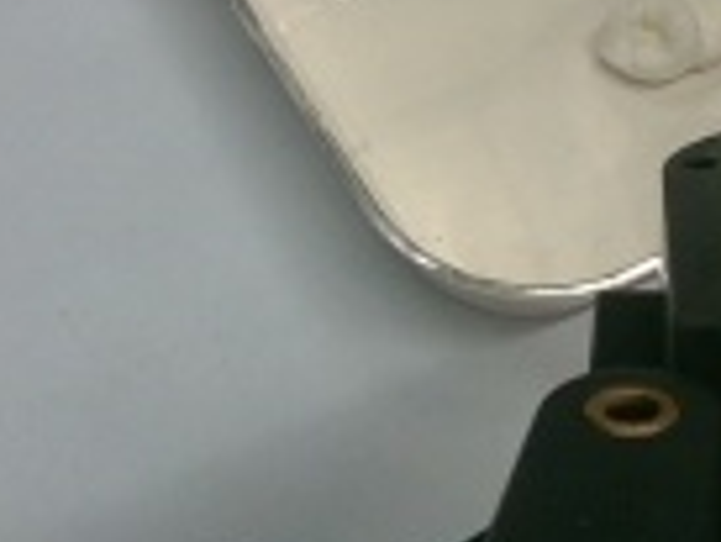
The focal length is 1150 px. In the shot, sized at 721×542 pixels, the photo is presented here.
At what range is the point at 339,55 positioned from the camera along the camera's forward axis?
0.224 m

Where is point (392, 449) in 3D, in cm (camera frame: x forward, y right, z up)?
(18.4, 0.6, -2.8)

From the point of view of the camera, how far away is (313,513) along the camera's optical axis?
179mm

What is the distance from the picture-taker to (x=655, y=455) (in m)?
0.067

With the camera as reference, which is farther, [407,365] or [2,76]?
[2,76]

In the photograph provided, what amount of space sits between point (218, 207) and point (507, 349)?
56mm

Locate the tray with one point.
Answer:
(339, 123)

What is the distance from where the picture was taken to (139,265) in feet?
0.666

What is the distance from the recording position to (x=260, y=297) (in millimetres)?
199

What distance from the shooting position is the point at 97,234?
0.679ft

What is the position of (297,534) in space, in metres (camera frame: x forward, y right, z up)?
(0.178, -0.008, -0.038)

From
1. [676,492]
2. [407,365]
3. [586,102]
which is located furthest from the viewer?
[586,102]

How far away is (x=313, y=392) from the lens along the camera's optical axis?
0.189 metres

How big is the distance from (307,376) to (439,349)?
0.069 feet

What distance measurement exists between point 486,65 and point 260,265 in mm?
59

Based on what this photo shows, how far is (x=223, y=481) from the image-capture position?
7.19 inches

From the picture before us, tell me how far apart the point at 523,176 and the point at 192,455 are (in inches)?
2.87
